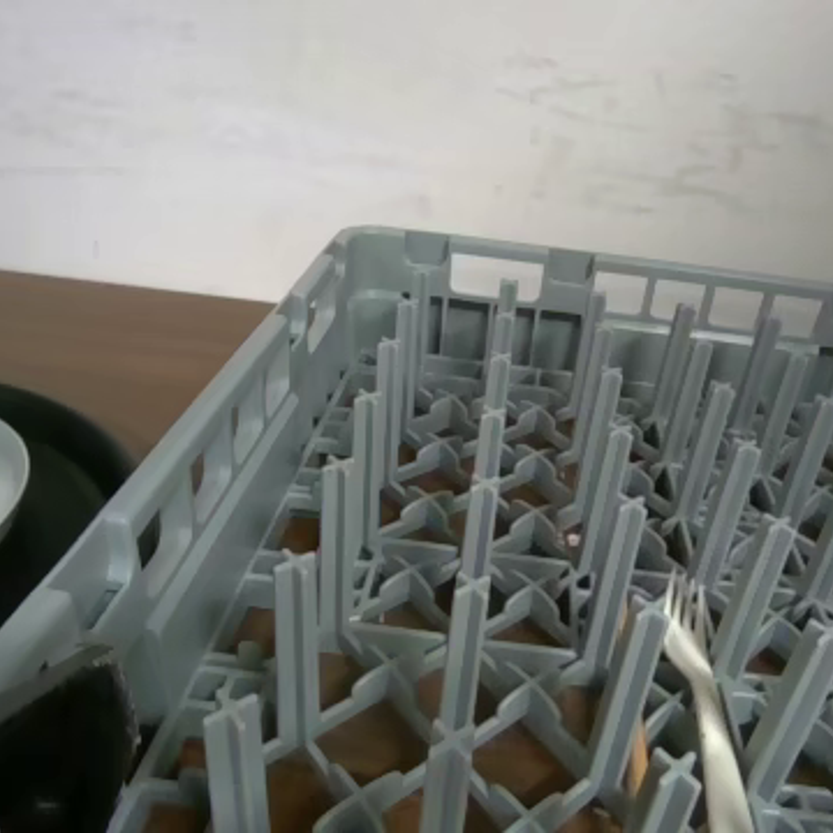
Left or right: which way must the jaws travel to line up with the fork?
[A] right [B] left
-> A
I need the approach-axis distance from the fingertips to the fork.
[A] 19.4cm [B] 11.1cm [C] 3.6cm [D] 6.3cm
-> A
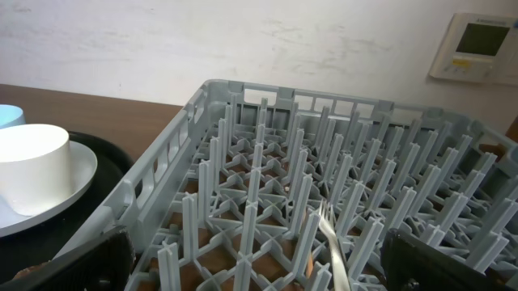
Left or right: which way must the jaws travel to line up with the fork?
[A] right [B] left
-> A
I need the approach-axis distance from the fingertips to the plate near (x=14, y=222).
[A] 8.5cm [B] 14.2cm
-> B
